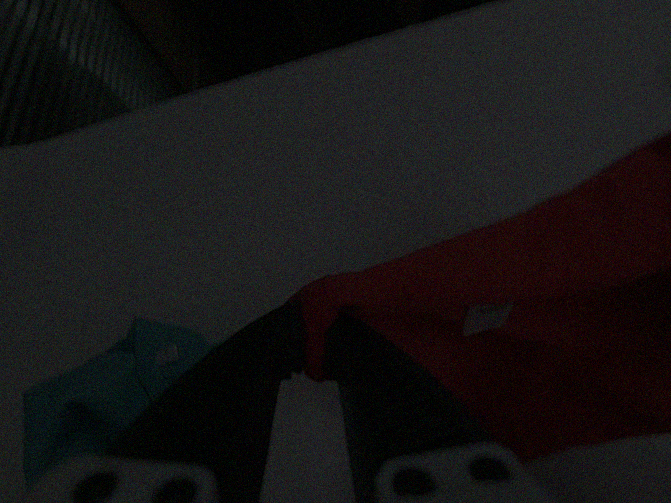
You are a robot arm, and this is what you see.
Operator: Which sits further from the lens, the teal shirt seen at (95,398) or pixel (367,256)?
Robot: pixel (367,256)
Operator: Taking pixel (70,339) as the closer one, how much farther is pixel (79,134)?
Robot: ~14.6 cm
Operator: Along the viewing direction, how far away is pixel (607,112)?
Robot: ~41.5 cm
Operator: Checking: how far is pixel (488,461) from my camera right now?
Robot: ~7.7 cm
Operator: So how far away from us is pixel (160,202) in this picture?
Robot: ~49.6 cm
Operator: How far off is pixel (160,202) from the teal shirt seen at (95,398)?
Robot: ~23.2 cm
